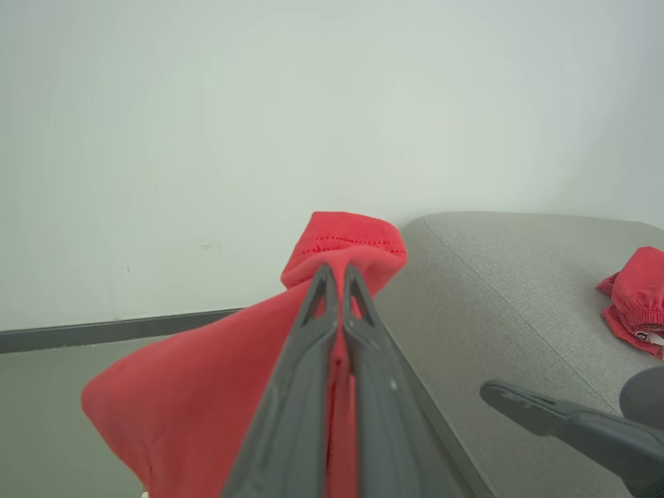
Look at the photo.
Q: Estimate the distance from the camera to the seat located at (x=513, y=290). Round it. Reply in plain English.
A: Somewhere near 50cm.
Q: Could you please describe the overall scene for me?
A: A gripper is in front of a piece of red fabric, with a plain pale wall behind it. To the right is a grey upholstered surface that looks like part of a seat or sofa, with another bunched red fabric item resting on it. A dark grey object pokes in from the lower right edge, and a grey floor is visible on the left.
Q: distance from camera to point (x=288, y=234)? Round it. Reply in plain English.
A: It's 64cm away.
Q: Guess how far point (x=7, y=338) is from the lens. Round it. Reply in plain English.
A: The camera is 53cm from point (x=7, y=338).
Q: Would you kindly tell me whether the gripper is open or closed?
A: The gripper looks closed, or very nearly so, at its tips.
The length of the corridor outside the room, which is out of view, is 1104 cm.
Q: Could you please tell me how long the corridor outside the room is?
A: 1104 cm
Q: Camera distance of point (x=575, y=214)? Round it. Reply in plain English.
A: It's about 99cm away.
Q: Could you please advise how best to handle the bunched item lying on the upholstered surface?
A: Pinch a fold and lift gently.
